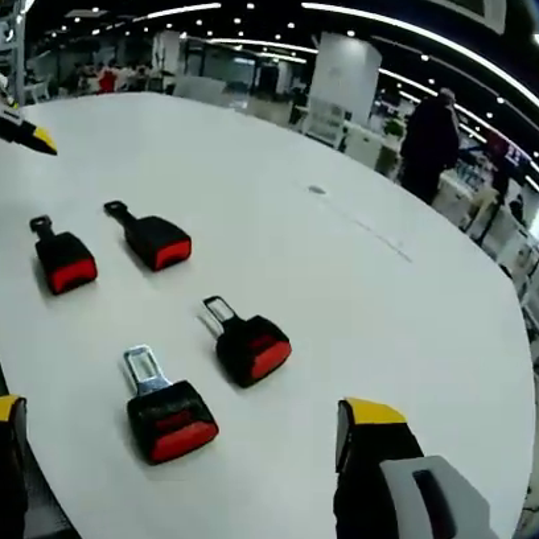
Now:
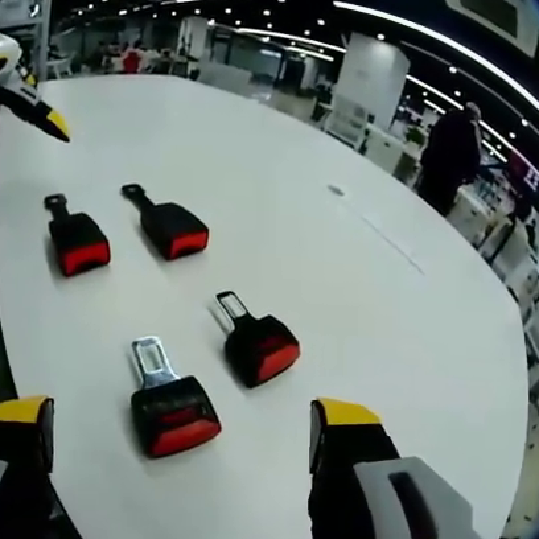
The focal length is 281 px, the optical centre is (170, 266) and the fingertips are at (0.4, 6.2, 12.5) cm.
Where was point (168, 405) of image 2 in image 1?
[162, 410]
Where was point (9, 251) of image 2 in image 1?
[0, 274]
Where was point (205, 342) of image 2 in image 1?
[196, 347]
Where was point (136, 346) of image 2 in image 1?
[128, 356]
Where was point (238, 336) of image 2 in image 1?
[228, 338]
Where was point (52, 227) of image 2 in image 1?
[38, 248]
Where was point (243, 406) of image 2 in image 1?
[238, 406]
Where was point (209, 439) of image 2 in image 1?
[208, 441]
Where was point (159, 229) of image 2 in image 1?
[143, 242]
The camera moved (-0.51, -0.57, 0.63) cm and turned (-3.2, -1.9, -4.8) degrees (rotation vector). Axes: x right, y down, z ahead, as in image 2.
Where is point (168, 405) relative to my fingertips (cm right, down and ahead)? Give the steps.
Match in image 1: (162, 410)
Lens distortion: large, but it mostly cancels out here
Corrected for the turn = (162, 410) rotated by (3.2, 1.9, 4.8) degrees = (160, 390)
Shift in y = 390 − 405 = -15 px
Pixels from centre = 390 − 266 = 124 px
Depth = (focal length × move down − pixels from centre × move ahead) ÷ shift = (281 × (-0.57) − 124 × 0.63) ÷ (-15) = (-160.17 − 78.12) ÷ (-15) = -238.29 ÷ (-15) = 15.9 cm
Right of the camera ≈ -0.1 cm
Down from the camera ≈ 8.6 cm
Offset = (right, down, depth) − fingertips = (-0.1, 8.6, 15.9) − (0.4, 6.2, 12.5) = (-0.5, 2.4, 3.4) cm
Between the fingers? no
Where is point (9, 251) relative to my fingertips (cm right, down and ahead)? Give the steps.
Match in image 1: (0, 274)
Lens distortion: too large to triangulate
Depth by eye ≈ 27.4 cm
Right of the camera ≈ -17.7 cm
Down from the camera ≈ -1.7 cm
Offset = (right, down, depth) − fingertips = (-17.7, -1.7, 27.4) − (0.4, 6.2, 12.5) = (-18.1, -7.9, 14.9) cm
Between the fingers? no
